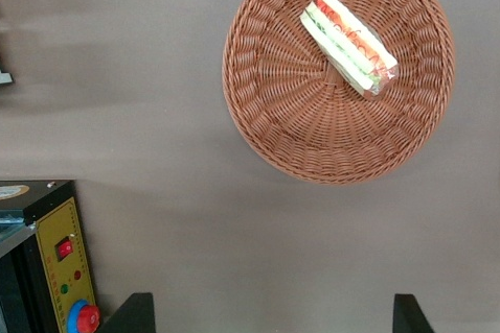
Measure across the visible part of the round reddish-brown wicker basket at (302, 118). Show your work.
True span ≈ 28.9 cm
Edges: (223, 65), (453, 65)
Span in pixels = 453 − 223 = 230 px
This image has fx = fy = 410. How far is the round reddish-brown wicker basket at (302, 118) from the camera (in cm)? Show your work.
Distance from the camera = focal length × true span ÷ span in pixels = 410 × 28.9 ÷ 230 = 51.5 cm
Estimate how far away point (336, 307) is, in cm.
68.3
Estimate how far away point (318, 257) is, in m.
0.653
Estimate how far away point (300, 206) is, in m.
0.626
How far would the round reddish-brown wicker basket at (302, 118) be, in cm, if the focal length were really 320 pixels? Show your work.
Distance from the camera = focal length × true span ÷ span in pixels = 320 × 28.9 ÷ 230 = 40.2 cm
